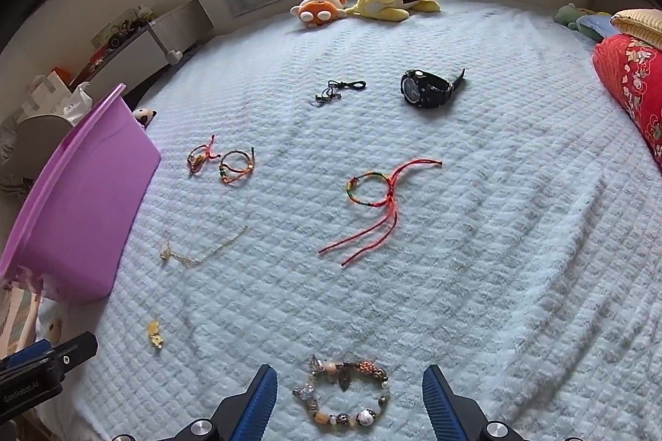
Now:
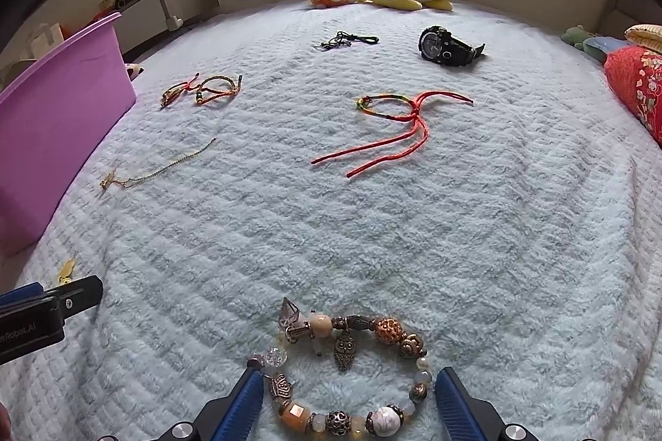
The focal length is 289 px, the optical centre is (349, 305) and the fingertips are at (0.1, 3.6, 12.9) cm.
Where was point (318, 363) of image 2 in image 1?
[331, 386]
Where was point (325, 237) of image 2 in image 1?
[331, 311]
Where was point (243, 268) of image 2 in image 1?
[285, 333]
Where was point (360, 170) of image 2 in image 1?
[350, 259]
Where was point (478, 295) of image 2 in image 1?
[420, 344]
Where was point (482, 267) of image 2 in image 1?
[424, 325]
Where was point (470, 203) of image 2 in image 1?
[423, 276]
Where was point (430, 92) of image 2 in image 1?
[404, 164]
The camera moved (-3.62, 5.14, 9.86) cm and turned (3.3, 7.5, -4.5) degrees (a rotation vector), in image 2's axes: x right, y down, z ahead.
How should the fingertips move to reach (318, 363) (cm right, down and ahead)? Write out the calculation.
Same point in image 1: (331, 386)
Lens distortion: too large to triangulate
Depth ≈ 12.0 cm
Right of the camera = (x − centre x) × depth / focal length = (318 − 349) × 12.0 / 289 = -1.3 cm
Down from the camera = (y − centre y) × depth / focal length = (363 − 305) × 12.0 / 289 = 2.4 cm
From the fingertips = (right, down, depth) − fingertips = (-1.3, 2.4, 12.0) − (0.1, 3.6, 12.9) = (-1.4, -1.2, -0.9) cm
Between the fingers? maybe
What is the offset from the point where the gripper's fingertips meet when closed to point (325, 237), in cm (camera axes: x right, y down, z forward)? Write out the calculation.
Same point in image 1: (331, 311)
Lens distortion: small
With the camera's turn undone = (331, 311) rotated by (-3.3, -7.5, 4.5) degrees = (291, 325)
Shift in y = 325 − 237 = 88 px
Pixels from centre = 325 − 305 = 20 px
Depth = (focal length × move down − pixels from centre × move ahead) / shift = (289 × 5.14 − 20 × 9.86) / 88 = (1485.46 − 197.2) / 88 = 1288.26 / 88 = 14.6 cm
Right of the camera ≈ -1.3 cm
Down from the camera ≈ -3.6 cm
From the fingertips = (right, down, depth) − fingertips = (-1.3, -3.6, 14.6) − (0.1, 3.6, 12.9) = (-1.4, -7.2, 1.7) cm
Between the fingers? no
